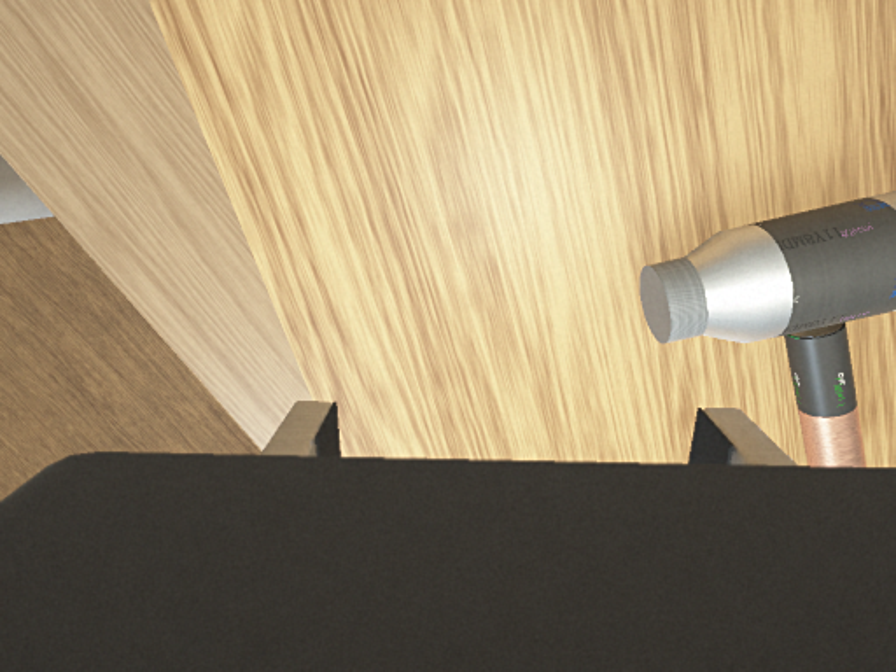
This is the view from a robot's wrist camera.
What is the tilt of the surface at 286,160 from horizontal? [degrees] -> 0°
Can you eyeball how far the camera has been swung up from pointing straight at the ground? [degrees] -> 18°
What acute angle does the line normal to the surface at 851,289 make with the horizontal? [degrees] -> 83°
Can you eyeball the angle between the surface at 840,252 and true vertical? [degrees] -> 62°
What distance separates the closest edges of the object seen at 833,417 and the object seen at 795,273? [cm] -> 0.6 cm
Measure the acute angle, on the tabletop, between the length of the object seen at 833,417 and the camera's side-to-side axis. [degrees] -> 70°
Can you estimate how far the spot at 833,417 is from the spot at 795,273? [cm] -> 7.9 cm
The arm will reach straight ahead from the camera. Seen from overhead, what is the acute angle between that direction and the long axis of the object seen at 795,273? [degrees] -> 78°
